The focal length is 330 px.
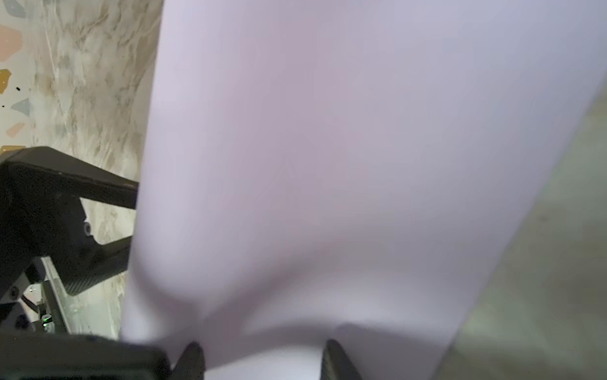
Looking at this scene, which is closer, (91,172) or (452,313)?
(452,313)

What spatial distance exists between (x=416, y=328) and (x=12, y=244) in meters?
0.151

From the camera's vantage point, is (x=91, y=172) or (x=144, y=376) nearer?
(x=144, y=376)

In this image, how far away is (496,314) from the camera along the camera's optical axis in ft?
0.234

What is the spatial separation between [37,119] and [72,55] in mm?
250

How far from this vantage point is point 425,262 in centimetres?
7.9

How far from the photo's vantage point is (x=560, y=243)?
0.208 ft

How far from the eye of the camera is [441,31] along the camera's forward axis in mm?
63

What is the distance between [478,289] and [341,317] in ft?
0.114

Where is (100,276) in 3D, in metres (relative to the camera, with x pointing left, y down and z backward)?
(0.095, 0.038, -0.146)

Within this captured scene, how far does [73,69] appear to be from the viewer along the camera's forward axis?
0.283 m

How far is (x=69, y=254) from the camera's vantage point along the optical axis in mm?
138

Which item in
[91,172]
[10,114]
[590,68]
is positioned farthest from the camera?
[10,114]

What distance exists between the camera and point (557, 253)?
64mm

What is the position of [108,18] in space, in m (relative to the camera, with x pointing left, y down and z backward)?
(0.136, -0.111, -0.207)

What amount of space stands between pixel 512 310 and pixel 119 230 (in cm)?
23.0

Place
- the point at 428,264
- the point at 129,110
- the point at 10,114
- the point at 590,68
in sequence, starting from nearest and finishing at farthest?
the point at 590,68 → the point at 428,264 → the point at 129,110 → the point at 10,114

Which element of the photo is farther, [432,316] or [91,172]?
[91,172]

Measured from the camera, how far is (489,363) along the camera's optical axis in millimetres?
73

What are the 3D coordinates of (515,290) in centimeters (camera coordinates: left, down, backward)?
(-3.9, 1.8, -6.9)

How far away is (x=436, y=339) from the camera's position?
3.11 inches

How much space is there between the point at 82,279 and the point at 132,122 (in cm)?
9.1

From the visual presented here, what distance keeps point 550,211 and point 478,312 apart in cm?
2.3
